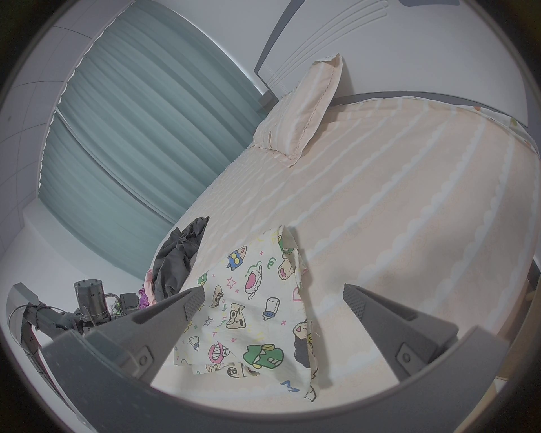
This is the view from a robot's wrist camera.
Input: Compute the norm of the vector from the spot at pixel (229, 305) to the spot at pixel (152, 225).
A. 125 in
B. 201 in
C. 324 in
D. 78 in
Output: D.
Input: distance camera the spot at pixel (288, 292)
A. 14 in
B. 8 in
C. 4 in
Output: B.
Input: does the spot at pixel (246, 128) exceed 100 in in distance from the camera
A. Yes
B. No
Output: B.
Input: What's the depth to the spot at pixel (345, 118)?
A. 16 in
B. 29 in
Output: A.
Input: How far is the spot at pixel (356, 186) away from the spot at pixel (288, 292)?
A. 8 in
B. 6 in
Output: A.
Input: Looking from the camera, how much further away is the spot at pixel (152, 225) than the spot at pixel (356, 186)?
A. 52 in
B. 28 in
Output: A.
